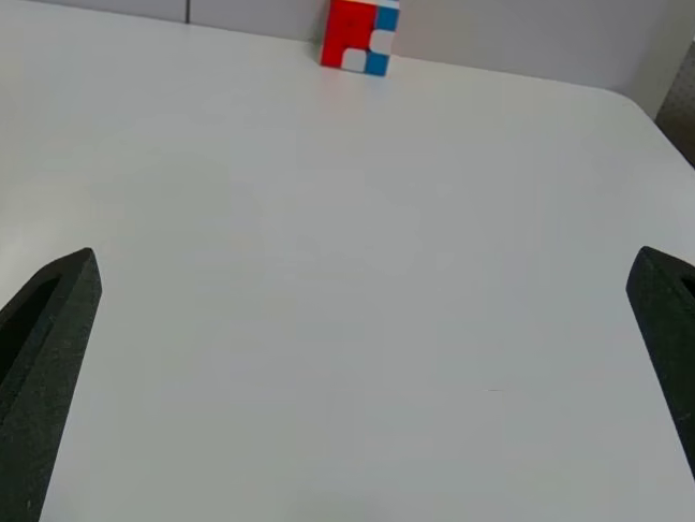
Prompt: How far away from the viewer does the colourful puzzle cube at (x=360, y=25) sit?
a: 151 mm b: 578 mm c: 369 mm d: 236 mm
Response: b

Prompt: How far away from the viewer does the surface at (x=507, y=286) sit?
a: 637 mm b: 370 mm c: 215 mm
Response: b

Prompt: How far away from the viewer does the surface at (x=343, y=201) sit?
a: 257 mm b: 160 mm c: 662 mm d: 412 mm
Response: d

